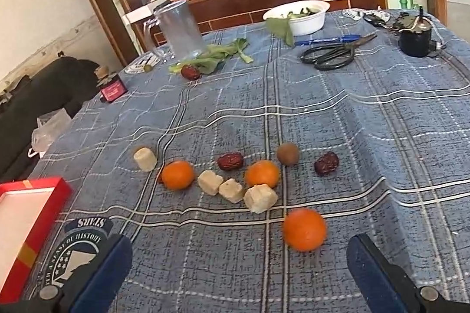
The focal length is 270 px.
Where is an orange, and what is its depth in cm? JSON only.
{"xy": [305, 232], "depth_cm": 18.2}
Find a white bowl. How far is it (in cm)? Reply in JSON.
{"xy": [310, 24], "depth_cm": 48.9}
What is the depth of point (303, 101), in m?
0.348
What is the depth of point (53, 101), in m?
1.115
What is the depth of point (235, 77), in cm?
45.8
